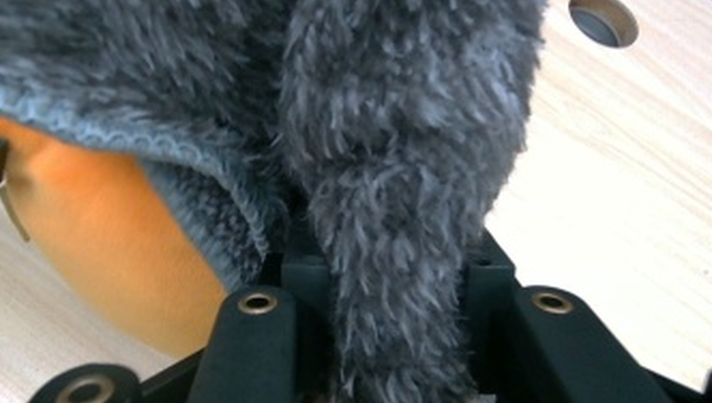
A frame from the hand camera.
**What's the camera's distance to the grey cloth near x=376, y=103 (centimetres)?**
7.3

**Depth estimate for the spot at x=206, y=234, please. In centimetres, please.**
9.3

**So how far away from us is the spot at x=698, y=314 in this picture (centimetres)?**
24.3

**Using depth, how far is the grey cloth near x=376, y=103 from the spot at x=206, y=234 (centimetres)?**
4.4

**Depth of the spot at x=226, y=260 from the viewer (centimetres)?**
9.6

